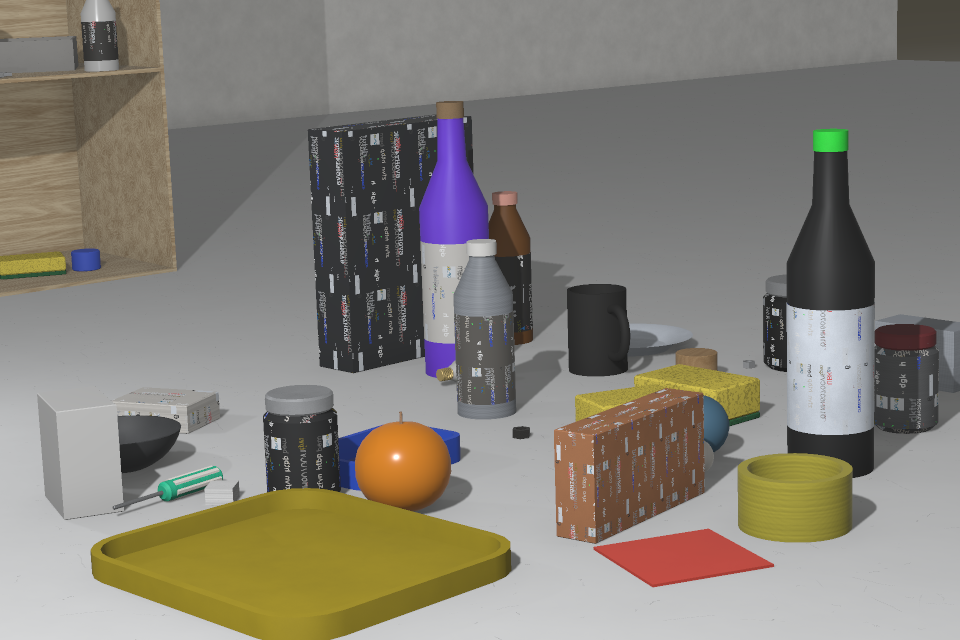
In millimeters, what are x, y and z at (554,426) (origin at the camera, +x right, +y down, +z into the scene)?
(73, 105, 1909)

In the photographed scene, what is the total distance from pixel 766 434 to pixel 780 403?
127mm

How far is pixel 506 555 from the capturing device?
57.49 inches

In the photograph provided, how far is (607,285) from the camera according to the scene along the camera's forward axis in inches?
85.08

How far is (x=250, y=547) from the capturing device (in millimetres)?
1544

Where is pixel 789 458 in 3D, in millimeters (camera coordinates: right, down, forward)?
(254, 114, 1591)

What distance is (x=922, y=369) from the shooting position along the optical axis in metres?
1.819

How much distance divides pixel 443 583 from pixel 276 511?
27.4cm

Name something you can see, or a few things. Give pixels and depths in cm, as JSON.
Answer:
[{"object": "mug", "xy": [597, 330], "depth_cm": 211.1}, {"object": "bottle", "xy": [447, 233], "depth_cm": 210.1}]

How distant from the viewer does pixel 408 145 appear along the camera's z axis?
219.6 centimetres

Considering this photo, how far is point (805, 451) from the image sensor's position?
5.567 feet

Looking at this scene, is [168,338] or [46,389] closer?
[46,389]

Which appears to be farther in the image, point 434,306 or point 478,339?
point 434,306

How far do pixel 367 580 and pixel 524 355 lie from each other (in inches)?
32.07

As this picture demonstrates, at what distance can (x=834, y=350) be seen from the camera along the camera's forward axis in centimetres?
166.8

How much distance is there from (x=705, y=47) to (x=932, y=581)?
5.241 meters

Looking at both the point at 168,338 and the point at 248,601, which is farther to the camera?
the point at 168,338

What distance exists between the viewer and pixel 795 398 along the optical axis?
1.697 m
